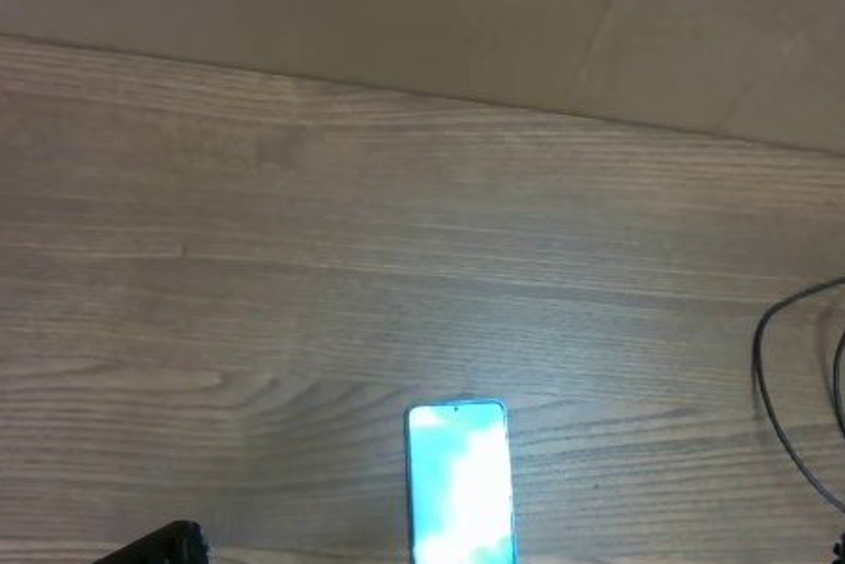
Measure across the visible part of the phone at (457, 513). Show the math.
Actual size ~ 7.5 cm
Edges: (410, 516), (511, 510)
Apparent size = sqrt((511 - 410)**2 + (516 - 510)**2) = 101 px
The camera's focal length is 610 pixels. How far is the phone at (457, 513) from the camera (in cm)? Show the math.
Depth = focal length * actual size / apparent size = 610 * 7.5 / 101 = 45.3 cm
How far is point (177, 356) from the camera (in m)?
0.451
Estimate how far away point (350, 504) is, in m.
0.448
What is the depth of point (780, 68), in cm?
48.6
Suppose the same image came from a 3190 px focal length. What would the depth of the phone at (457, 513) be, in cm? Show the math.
Depth = focal length * actual size / apparent size = 3190 * 7.5 / 101 = 236.9 cm
